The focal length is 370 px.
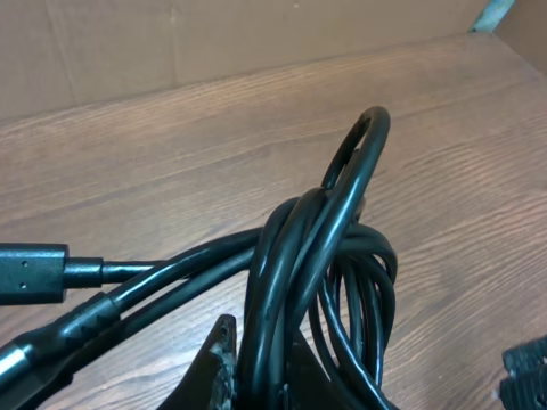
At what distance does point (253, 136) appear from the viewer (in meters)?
0.548

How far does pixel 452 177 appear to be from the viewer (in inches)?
22.48

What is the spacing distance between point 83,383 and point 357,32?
2.188 ft

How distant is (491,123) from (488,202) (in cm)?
18.7

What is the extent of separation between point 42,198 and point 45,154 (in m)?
0.070

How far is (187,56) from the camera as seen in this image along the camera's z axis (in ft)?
1.790

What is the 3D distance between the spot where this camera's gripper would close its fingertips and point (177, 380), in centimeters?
31.0

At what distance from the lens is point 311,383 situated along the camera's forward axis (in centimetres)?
6.2

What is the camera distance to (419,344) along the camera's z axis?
41.9 cm

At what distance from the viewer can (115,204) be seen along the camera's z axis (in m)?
0.449

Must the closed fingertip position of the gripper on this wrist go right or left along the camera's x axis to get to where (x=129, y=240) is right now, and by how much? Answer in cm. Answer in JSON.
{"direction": "left", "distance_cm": 16.5}

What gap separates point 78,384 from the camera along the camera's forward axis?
1.119 feet

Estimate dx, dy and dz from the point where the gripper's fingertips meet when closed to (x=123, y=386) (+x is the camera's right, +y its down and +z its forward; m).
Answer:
(-0.140, 0.139, 0.252)

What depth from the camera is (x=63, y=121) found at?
50.5cm

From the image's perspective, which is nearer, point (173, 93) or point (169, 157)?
point (169, 157)

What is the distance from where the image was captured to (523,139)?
2.134 feet

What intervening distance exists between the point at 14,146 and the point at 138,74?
0.191 meters

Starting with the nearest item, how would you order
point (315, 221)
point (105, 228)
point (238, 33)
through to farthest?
point (315, 221), point (105, 228), point (238, 33)

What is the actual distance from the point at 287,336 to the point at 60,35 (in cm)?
50.4

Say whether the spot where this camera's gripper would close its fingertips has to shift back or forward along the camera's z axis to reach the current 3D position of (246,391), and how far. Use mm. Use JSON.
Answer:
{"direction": "back", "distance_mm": 22}

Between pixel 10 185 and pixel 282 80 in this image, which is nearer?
pixel 10 185

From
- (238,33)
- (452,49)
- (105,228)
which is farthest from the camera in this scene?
(452,49)

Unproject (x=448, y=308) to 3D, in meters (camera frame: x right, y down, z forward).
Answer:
(0.211, 0.125, 0.449)

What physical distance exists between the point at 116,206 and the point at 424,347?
396mm

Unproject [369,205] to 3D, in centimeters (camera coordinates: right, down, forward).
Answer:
(13.3, 0.1, 51.5)

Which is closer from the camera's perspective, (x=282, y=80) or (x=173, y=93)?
(x=173, y=93)

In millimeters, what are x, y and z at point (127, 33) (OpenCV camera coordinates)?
(-191, -224, 476)
